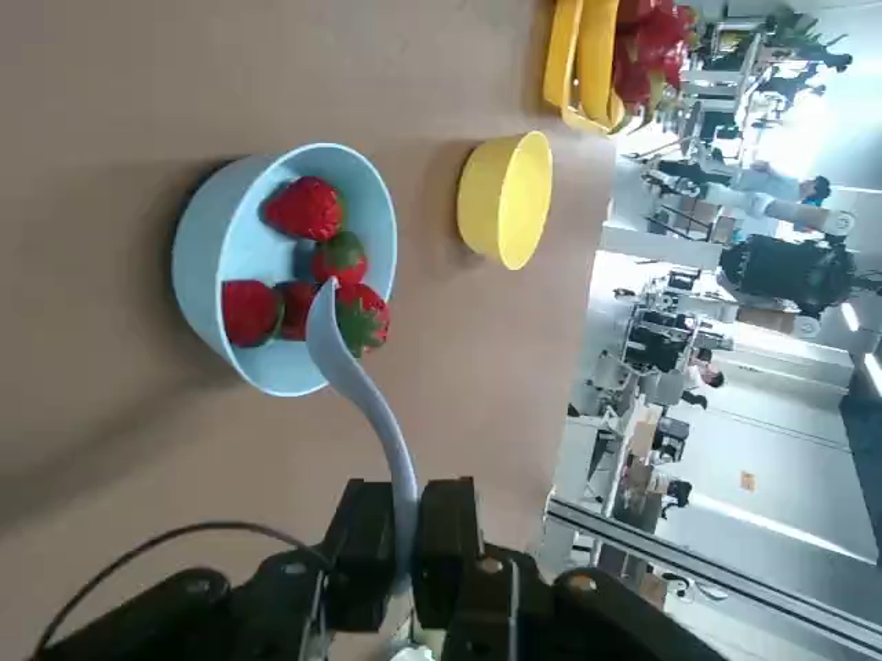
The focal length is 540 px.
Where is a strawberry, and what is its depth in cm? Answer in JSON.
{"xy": [308, 210], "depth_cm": 25.5}
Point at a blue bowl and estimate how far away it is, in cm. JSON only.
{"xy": [225, 241], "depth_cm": 19.7}
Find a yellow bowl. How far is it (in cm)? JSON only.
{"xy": [488, 192], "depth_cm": 42.2}
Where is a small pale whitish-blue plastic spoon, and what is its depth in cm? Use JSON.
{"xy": [405, 488], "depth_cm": 13.4}
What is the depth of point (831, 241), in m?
2.051
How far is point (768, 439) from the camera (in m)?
6.124
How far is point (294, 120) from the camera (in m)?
0.274
